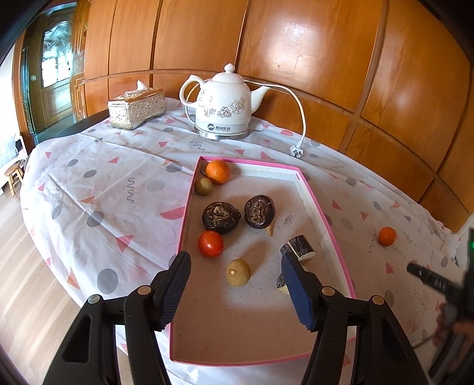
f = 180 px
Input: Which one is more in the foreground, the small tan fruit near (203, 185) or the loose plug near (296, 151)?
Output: the small tan fruit
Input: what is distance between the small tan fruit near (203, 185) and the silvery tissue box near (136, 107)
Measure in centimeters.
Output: approx. 38.3 centimeters
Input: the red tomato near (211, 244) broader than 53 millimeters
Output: no
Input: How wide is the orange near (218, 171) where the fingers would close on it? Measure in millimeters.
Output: approx. 40 millimeters
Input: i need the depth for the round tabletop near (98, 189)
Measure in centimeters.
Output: approx. 25.0 centimeters
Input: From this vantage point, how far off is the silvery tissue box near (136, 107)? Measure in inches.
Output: approx. 16.3 inches
